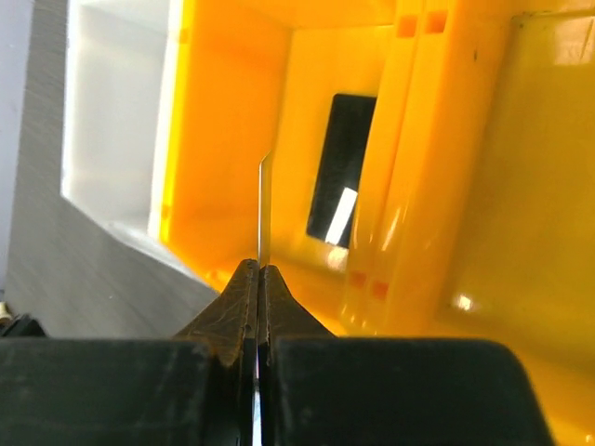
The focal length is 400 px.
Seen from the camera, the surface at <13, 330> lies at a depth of 10.1 in.
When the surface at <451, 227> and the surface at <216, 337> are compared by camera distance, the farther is the surface at <451, 227>.
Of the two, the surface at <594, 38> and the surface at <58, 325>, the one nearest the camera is the surface at <594, 38>.
